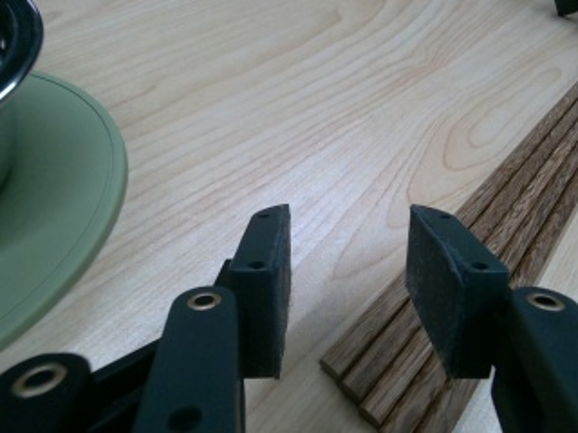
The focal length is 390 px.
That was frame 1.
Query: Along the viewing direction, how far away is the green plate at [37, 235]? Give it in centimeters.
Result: Roughly 14.0 cm from the viewpoint.
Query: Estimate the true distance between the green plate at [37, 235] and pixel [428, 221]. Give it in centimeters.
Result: They're about 13.0 cm apart.
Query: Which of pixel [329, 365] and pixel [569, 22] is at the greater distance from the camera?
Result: Pixel [569, 22] is farther.
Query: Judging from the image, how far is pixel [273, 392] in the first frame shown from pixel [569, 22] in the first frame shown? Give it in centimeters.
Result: It's about 38.1 cm.
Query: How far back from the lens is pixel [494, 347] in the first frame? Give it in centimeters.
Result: Roughly 7.5 cm from the viewpoint.
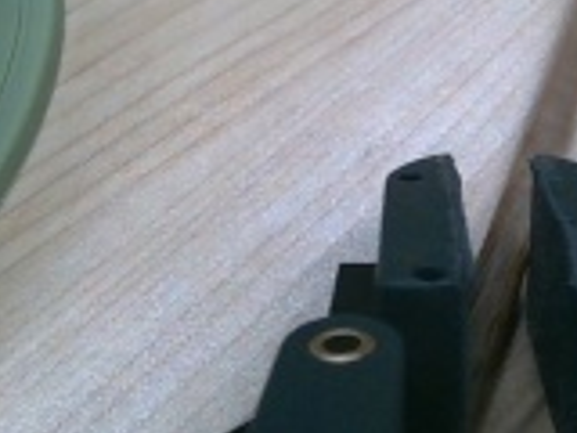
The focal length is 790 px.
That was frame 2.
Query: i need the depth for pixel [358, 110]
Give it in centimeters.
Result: Looks like 16.1 cm.
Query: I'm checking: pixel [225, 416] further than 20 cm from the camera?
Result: No.
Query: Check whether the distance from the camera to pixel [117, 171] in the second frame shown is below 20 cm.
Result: Yes.
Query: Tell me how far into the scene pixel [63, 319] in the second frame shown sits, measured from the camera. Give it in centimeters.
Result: Approximately 12.7 cm.
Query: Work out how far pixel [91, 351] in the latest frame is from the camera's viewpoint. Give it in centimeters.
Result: Roughly 12.4 cm.
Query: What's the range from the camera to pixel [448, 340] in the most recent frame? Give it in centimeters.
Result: Maybe 7.9 cm.
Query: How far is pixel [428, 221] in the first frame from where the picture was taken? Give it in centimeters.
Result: Pixel [428, 221] in the first frame sits about 9.2 cm away.
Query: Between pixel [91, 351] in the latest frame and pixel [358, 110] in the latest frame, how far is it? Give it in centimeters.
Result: Roughly 7.1 cm.
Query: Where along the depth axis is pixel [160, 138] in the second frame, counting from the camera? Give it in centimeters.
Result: About 15.6 cm.
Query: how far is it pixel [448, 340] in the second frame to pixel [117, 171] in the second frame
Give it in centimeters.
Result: Somewhere around 8.7 cm.
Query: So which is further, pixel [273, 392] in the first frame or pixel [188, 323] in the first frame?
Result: Pixel [273, 392] in the first frame.
